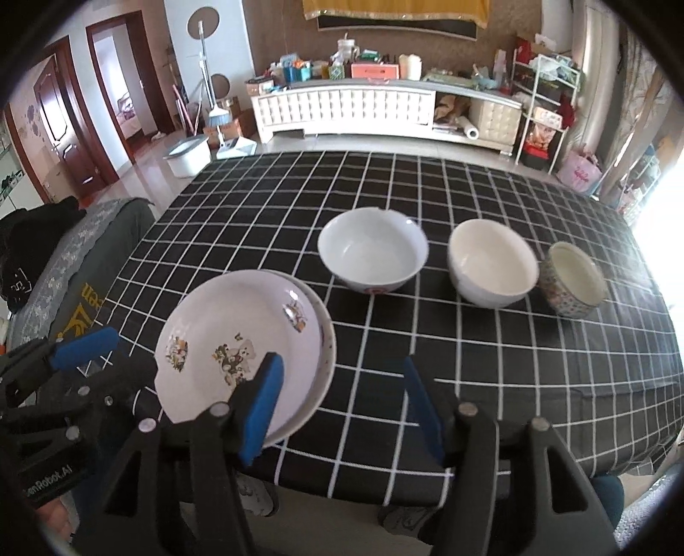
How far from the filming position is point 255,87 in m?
1.224

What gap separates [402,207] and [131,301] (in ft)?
1.526

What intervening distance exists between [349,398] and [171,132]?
12.840 ft

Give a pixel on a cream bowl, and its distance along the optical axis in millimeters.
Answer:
[491, 267], 288 millimeters

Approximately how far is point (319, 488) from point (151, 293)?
0.355 m

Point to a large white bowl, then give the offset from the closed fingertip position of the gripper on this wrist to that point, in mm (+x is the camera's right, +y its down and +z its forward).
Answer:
(373,252), offset (35, -81, 181)

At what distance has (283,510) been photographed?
1.453 ft

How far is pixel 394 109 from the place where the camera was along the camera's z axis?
1.305m

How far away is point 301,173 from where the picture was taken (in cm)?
47.1

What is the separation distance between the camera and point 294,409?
182 mm

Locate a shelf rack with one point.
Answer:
[543, 111]

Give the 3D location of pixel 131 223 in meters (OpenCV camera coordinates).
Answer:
(-0.620, -0.194, 0.558)

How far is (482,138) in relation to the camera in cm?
133.3

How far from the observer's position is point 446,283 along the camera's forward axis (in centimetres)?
30.4

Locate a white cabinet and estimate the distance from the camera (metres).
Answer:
[364, 109], 1.336 metres

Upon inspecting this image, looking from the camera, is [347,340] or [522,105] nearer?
[347,340]

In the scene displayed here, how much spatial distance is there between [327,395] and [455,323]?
0.159 m

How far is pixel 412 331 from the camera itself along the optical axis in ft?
0.892

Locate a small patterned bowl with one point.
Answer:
[573,278]

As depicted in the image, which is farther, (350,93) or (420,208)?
(350,93)

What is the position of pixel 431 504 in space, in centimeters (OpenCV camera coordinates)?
(8.0, 19.3, 16.7)

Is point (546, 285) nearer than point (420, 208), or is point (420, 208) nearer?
point (546, 285)
